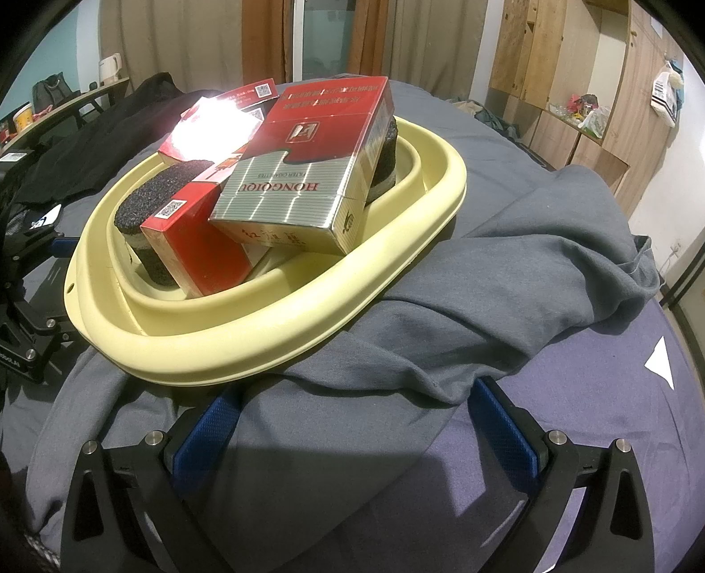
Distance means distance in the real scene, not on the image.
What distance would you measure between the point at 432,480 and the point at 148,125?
552mm

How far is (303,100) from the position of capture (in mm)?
103

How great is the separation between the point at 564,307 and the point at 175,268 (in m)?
0.170

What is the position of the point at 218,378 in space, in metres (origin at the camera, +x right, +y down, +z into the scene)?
(-0.041, 0.027, 0.074)

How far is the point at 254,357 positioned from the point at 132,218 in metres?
0.088

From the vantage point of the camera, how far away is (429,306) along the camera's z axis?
0.097m

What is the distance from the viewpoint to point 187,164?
119 millimetres

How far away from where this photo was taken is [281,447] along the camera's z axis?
86mm

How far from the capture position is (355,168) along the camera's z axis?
8.6 centimetres

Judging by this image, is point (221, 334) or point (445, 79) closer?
point (221, 334)

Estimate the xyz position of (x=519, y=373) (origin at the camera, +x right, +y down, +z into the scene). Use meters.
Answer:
(0.085, 0.043, 0.116)

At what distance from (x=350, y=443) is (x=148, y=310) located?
96 mm

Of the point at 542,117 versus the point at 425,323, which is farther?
the point at 542,117

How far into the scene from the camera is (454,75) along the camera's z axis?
1.316 metres

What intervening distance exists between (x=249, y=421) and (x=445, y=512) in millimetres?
85

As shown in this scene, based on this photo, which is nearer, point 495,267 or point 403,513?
point 403,513

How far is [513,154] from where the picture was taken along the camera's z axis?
0.813 feet

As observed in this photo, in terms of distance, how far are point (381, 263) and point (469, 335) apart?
43 mm

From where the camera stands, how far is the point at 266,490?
0.246 feet

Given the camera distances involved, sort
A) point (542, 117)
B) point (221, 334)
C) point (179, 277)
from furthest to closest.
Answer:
point (542, 117) > point (179, 277) > point (221, 334)

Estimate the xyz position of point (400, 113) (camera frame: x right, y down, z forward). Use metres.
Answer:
(0.064, -0.237, 0.317)

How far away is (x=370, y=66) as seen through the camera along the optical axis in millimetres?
1195

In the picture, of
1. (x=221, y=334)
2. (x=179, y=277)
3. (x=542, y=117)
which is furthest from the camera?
(x=542, y=117)
